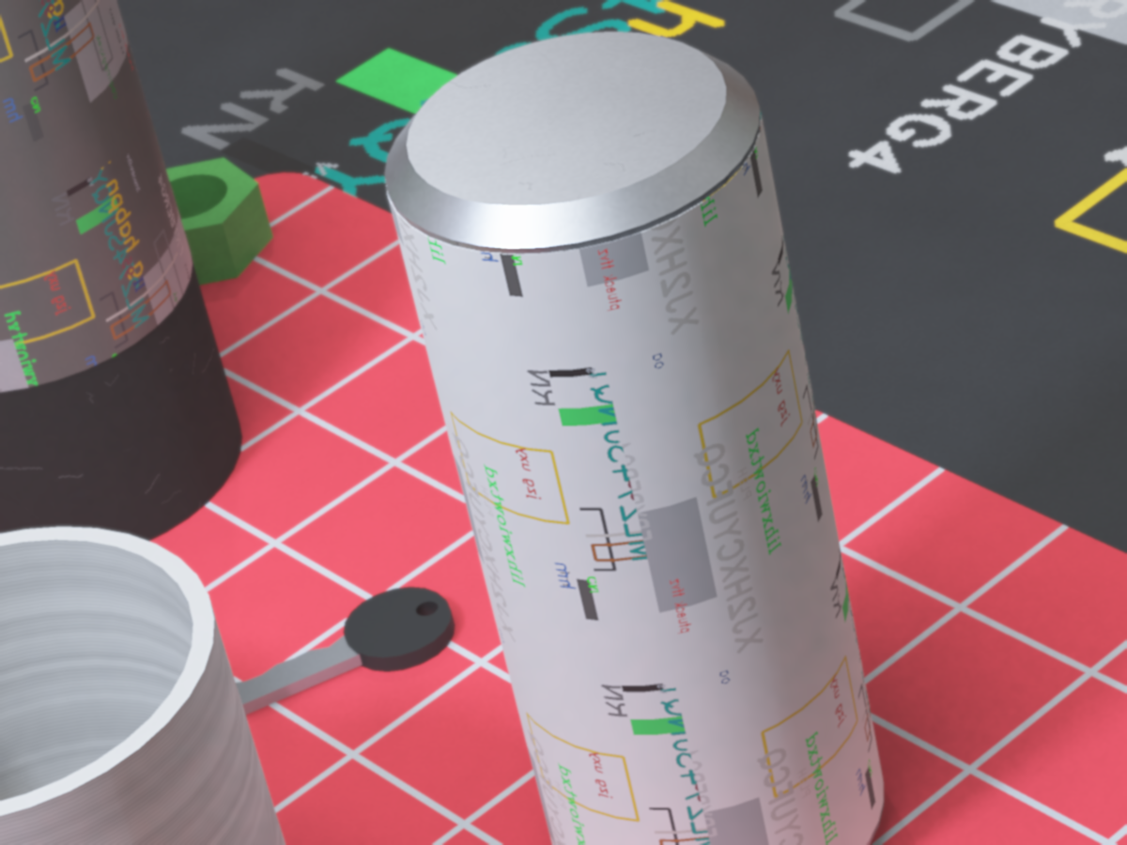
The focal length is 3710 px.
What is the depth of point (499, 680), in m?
0.63
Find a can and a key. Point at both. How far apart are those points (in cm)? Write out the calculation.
Can: at (639, 443), depth: about 51.3 cm
Key: at (365, 642), depth: about 64.1 cm
Offset in the image plane: about 5.7 cm
Depth offset = 64.1 - 51.3 = 12.8 cm
Total distance = sqrt(offset in the image plane^2 + depth offset^2) = sqrt(5.7^2 + 12.8^2) = 14.0 cm
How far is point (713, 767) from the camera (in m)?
0.55
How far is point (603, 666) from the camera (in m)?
0.54
